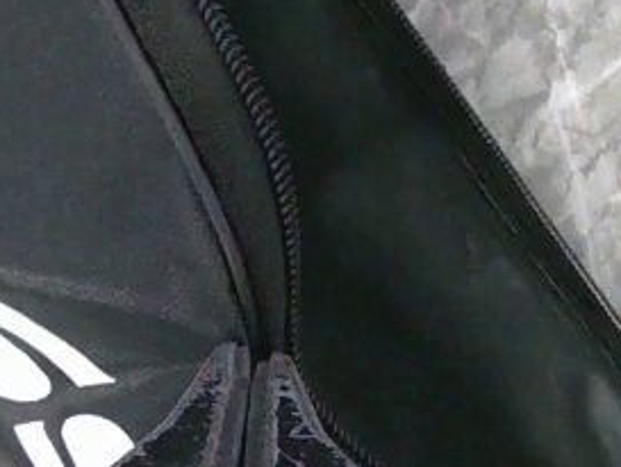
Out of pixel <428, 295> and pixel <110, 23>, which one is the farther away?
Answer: pixel <428, 295>
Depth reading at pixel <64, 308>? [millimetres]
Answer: 262
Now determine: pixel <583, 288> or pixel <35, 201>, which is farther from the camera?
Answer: pixel <583, 288>
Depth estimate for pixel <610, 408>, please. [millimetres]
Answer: 305
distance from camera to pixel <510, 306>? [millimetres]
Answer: 298
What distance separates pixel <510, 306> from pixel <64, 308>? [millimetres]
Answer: 132
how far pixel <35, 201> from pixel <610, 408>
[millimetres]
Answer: 184
